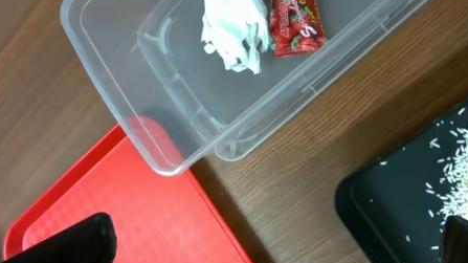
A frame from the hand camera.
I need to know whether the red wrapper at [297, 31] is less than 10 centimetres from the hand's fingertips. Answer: No
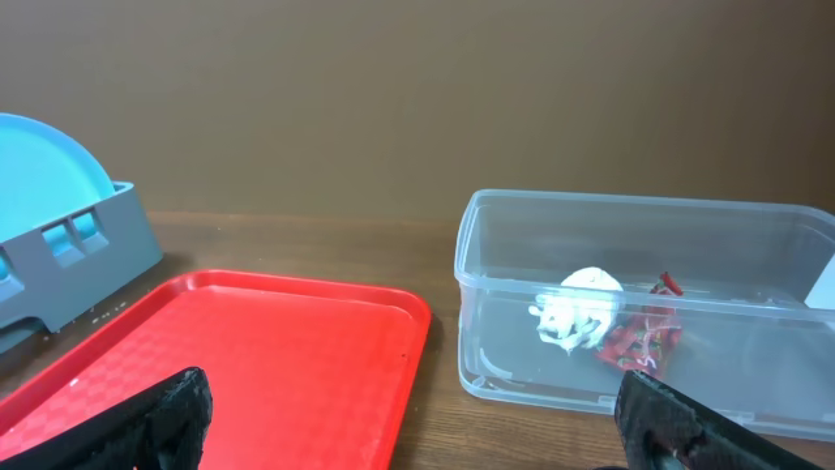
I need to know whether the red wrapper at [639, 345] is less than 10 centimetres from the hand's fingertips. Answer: No
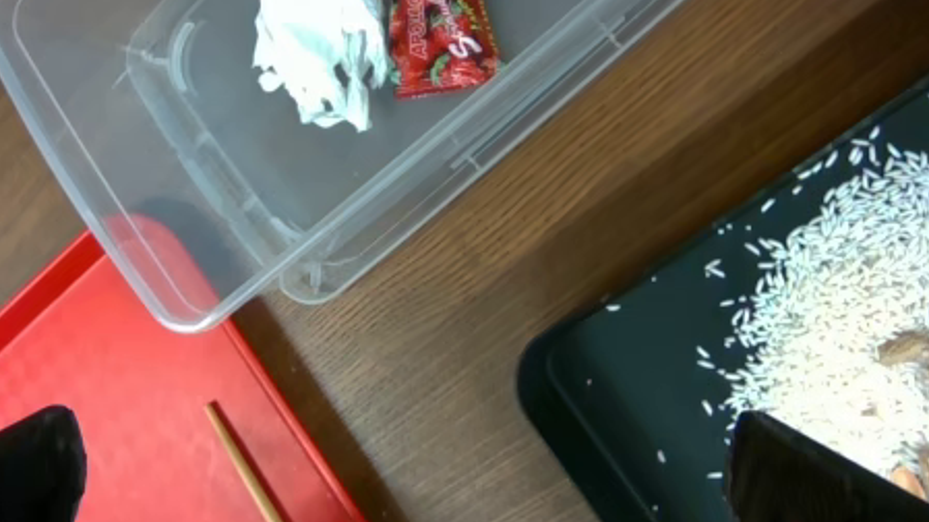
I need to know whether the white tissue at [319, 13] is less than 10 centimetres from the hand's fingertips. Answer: No
